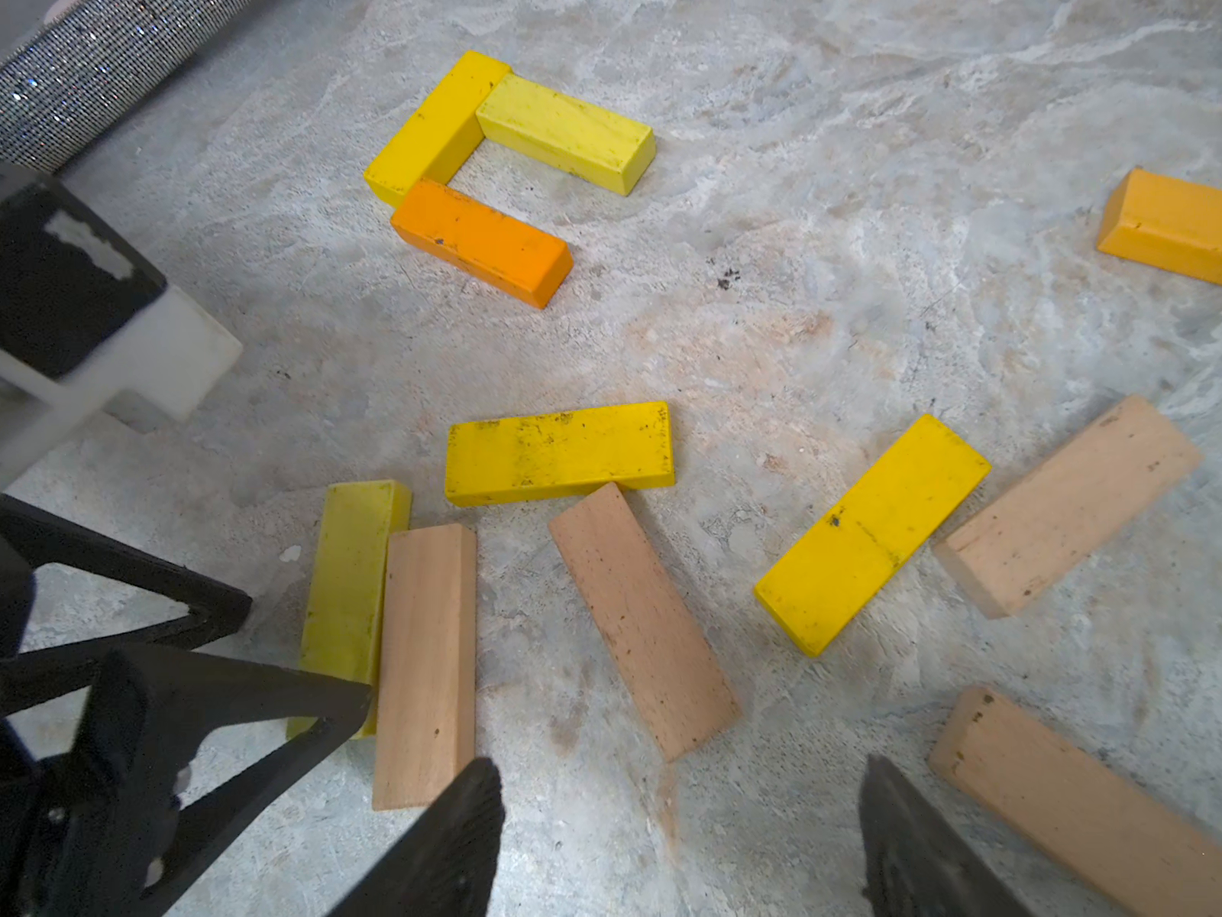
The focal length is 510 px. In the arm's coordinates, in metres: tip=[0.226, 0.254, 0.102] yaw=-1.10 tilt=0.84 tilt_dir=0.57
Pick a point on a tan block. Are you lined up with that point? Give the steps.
Tan block: at (644, 620)
Going straight down, the gripper lands at: (699, 745)
Error right in the image ≈ -0.019 m
Error up in the image ≈ 0.037 m
Image right, in the arm's axes = (cos(yaw), sin(yaw)) = (cos(-1.10), sin(-1.10)) = (0.454, -0.891)
Image up, in the arm's axes = (-sin(yaw), cos(yaw)) = (0.891, 0.454)
Move = error right * image right + error up * image up = -0.019 * (0.454, -0.891) + 0.037 * (0.891, 0.454) = (0.024, 0.034) m
Target = tip + move = (0.226, 0.254) + (0.024, 0.034) = (0.250, 0.288) m
Distance to move = sqrt(0.024^2 + 0.034^2) = 0.042 m
Lined up (within 0.02 m)? 0.042 >= 0.02, so no
